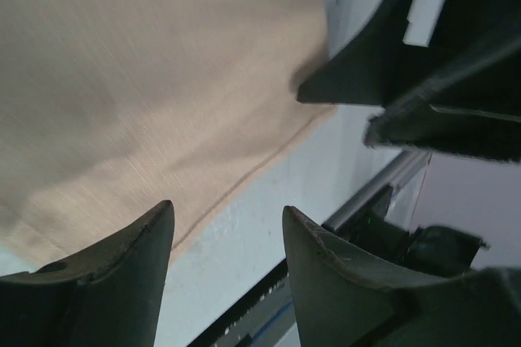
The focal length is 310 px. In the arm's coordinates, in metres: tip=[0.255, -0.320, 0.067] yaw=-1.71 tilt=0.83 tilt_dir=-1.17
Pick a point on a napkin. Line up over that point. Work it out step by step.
Napkin: at (103, 108)
Spot straight below the gripper: (160, 171)
Error right in the image ≈ -0.027 m
Error up in the image ≈ 0.044 m
Image right, in the arm's axes = (cos(yaw), sin(yaw)) = (cos(-1.71), sin(-1.71)) = (-0.139, -0.990)
Image up, in the arm's axes = (-sin(yaw), cos(yaw)) = (0.990, -0.139)
Move = error right · image right + error up · image up = -0.027 · (-0.139, -0.990) + 0.044 · (0.990, -0.139) = (0.047, 0.021) m
Target = tip + move = (0.255, -0.320) + (0.047, 0.021) = (0.302, -0.299) m
Distance to move = √(0.047² + 0.021²) = 0.051 m
Lined up to begin with (within 0.02 m)? 0.051 ≥ 0.02, so no
